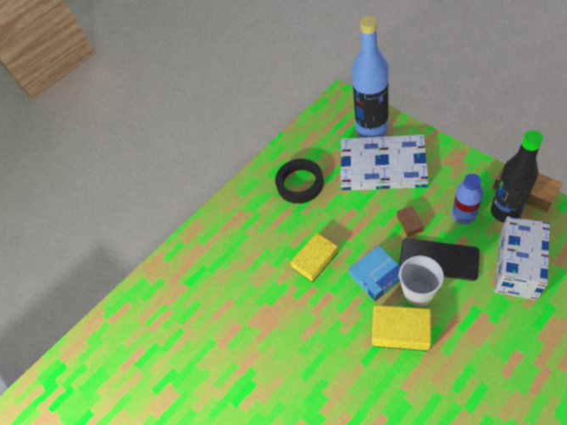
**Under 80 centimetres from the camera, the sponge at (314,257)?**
No.

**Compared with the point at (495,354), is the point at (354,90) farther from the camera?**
Yes.

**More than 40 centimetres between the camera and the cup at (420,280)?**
Yes.

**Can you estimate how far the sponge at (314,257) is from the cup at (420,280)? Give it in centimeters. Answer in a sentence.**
They're about 21.0 centimetres apart.

